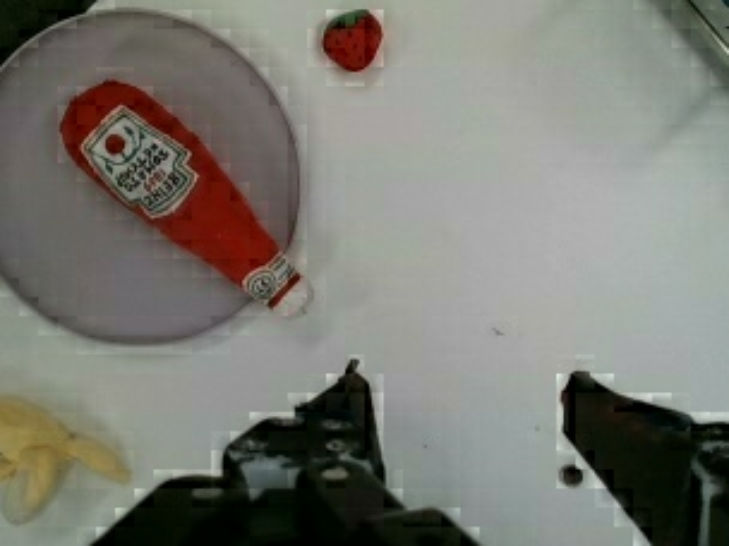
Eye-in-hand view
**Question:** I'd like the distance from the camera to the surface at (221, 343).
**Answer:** roughly 54.4 cm

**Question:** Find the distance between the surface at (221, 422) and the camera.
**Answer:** roughly 54.4 cm

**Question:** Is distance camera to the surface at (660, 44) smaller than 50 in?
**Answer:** yes

